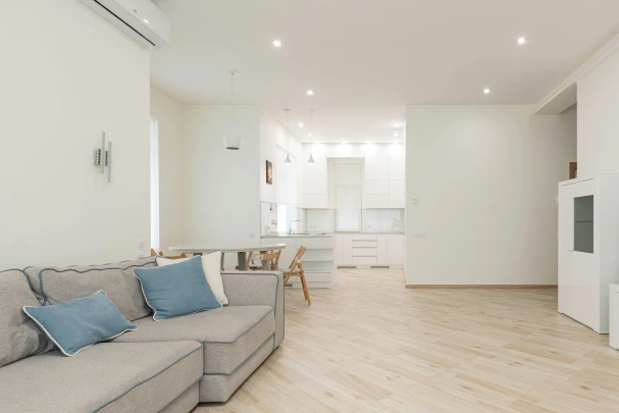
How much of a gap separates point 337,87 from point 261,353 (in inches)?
157

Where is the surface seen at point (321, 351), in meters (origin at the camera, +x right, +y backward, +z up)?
(0.11, -2.99, -1.24)

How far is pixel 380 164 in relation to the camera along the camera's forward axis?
880 cm

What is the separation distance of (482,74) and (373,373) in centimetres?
420

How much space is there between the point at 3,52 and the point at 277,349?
2709mm

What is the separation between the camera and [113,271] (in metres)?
2.49

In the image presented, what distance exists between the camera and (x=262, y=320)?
260 centimetres

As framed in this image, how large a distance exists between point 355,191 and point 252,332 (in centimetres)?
743

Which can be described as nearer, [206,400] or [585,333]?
[206,400]

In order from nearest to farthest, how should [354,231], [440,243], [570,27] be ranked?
[570,27], [440,243], [354,231]

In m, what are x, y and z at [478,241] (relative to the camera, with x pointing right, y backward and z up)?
(2.87, -5.75, -0.59)

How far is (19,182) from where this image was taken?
2381 millimetres

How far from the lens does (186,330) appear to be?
2190mm

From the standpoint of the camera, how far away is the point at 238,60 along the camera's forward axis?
182 inches

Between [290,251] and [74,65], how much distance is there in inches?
163

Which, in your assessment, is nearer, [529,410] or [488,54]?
[529,410]

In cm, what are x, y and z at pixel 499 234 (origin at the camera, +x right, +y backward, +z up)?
(320, -569, -47)

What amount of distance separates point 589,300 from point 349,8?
374cm

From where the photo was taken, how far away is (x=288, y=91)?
18.2 ft

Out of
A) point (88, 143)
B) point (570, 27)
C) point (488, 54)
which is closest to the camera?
point (88, 143)

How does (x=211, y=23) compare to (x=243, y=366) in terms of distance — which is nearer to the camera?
(x=243, y=366)

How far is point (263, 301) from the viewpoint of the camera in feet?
9.39

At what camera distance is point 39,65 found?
2.54 m
